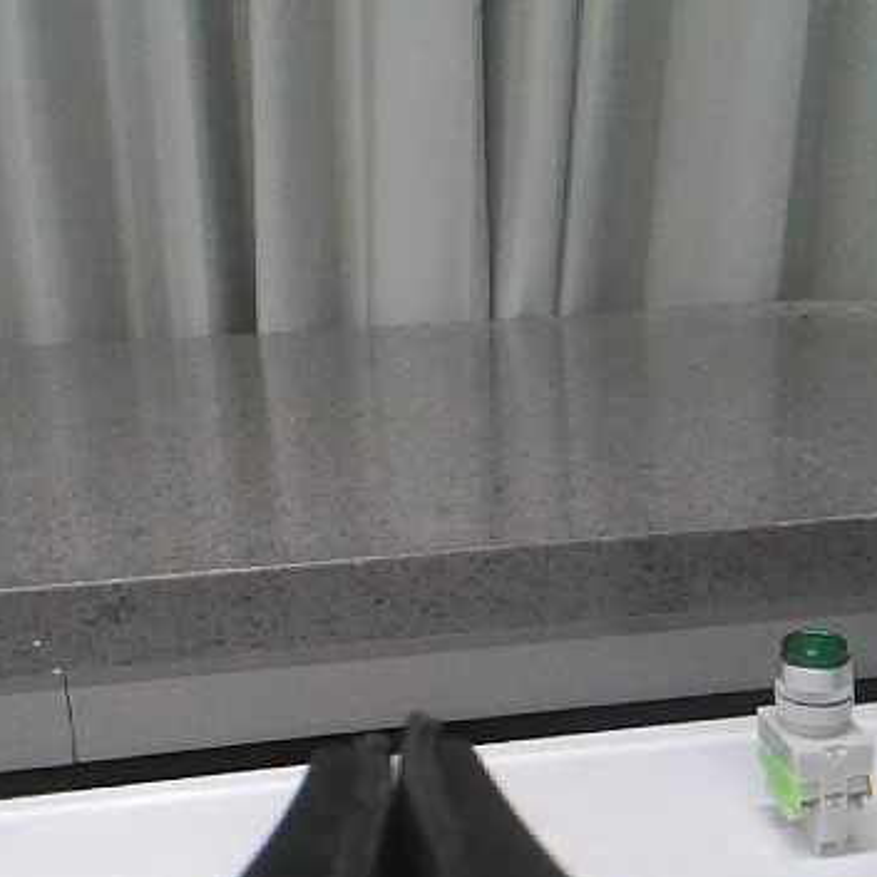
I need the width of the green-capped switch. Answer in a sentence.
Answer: Width-wise, the green-capped switch comes in at 0.041 m.
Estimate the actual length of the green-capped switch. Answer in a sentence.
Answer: Along its longest axis, the green-capped switch measures 0.085 m.
